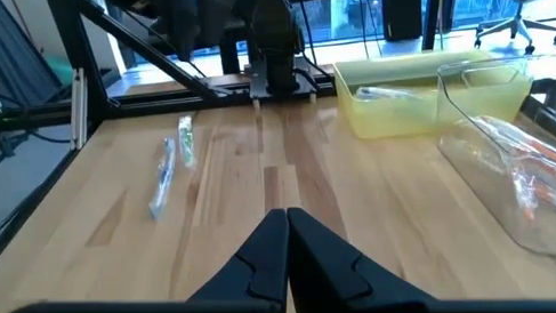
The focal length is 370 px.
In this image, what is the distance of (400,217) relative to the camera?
0.416 metres

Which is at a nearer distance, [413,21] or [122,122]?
[122,122]

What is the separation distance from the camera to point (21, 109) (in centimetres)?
73.1

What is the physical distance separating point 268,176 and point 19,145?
2.640m

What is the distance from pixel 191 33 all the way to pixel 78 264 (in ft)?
0.909

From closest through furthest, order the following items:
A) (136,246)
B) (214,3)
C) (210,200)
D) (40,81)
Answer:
(214,3) → (136,246) → (210,200) → (40,81)

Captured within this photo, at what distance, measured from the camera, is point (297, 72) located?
714 millimetres

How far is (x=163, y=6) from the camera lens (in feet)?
1.005

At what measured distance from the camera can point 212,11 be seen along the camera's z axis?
0.290 metres

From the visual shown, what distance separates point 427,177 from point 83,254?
0.420 meters

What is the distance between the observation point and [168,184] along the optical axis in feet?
1.652

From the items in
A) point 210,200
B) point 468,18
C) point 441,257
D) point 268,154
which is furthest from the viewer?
point 468,18

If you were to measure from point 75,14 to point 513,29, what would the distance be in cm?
378.6

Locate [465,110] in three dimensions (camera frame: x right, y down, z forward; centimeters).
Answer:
(26.6, -6.6, 54.0)

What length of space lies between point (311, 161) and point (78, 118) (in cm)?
41.9

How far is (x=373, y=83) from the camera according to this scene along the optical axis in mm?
693

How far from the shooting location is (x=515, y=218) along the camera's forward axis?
0.392 m

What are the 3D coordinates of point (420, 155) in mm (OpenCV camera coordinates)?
(193, -1, 514)

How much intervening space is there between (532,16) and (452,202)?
13.283ft

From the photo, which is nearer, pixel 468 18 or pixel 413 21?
pixel 413 21

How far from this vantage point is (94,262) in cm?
39.1

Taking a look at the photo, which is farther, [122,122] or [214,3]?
[122,122]

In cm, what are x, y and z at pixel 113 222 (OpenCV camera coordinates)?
(-20.4, 8.1, 44.6)
